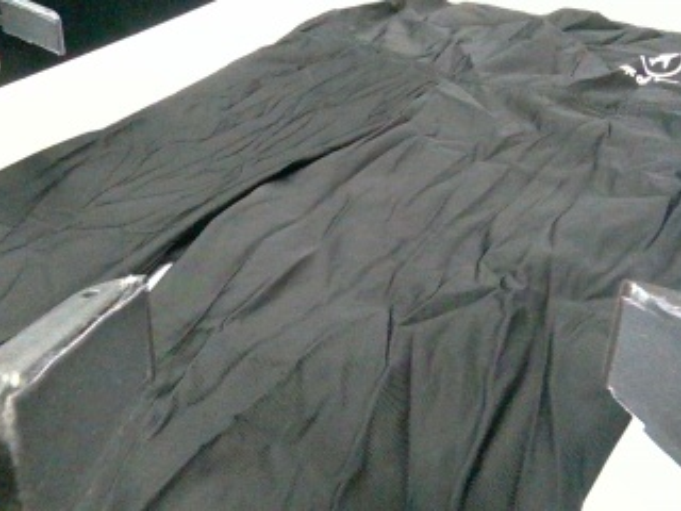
Pick the farther one: the white logo seen at (656,71) or the spot at pixel (441,24).
A: the white logo seen at (656,71)
B: the spot at pixel (441,24)

B

Of the spot at pixel (539,318) and the spot at pixel (164,143), which lies nearer to the camera?
A: the spot at pixel (539,318)
B: the spot at pixel (164,143)

A

Give the depth of the spot at pixel (496,109) relative to the camera.
A: 17.8 cm
B: 41.0 cm
C: 27.0 cm

C

is the camera less than 32 cm away from the spot at pixel (286,258)
A: Yes
B: No

A

How far from the camera would you say the spot at pixel (181,418) is?
A: 26.1 cm
B: 16.4 cm

B

